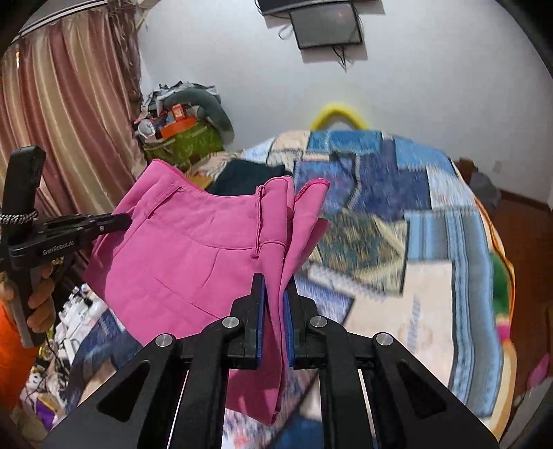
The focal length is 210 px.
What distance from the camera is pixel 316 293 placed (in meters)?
0.31

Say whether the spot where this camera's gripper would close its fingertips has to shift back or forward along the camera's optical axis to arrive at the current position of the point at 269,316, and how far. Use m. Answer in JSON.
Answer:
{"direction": "back", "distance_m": 0.025}

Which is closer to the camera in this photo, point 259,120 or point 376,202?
point 376,202

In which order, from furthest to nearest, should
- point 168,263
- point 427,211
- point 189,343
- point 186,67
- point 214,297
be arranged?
1. point 186,67
2. point 427,211
3. point 168,263
4. point 214,297
5. point 189,343

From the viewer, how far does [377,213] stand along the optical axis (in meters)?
0.44

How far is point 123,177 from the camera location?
142.5 cm

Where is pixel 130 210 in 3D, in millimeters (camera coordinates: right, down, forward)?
(-155, -21, 201)

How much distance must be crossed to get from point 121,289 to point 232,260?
115 millimetres

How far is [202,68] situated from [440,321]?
1973 mm

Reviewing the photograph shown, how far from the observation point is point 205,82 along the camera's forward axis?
4.577 feet

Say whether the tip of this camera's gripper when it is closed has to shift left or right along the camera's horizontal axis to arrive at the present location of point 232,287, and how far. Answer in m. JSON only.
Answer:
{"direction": "left", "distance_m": 0.025}

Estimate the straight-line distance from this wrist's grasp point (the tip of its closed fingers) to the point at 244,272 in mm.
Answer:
20

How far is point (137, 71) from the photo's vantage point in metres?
1.34

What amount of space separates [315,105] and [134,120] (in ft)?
5.17

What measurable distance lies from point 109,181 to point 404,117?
7.161 feet

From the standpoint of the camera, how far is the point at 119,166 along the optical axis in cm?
138.9

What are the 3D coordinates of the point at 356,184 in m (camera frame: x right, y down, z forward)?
(0.230, -0.119, 0.526)

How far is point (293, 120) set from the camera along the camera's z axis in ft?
4.56

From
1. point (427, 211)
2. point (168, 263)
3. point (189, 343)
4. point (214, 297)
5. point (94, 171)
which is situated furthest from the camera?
point (94, 171)

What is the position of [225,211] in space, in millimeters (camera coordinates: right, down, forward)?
(-36, -14, 172)

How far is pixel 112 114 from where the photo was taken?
1.27m

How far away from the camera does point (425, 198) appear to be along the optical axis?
39.8cm

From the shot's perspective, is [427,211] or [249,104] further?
[249,104]

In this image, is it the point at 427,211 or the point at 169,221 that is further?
the point at 427,211

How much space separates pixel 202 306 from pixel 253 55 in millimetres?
1606

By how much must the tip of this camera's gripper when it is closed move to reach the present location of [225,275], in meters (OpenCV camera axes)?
(-0.031, -0.005, 0.010)

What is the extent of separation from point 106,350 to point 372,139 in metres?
0.94
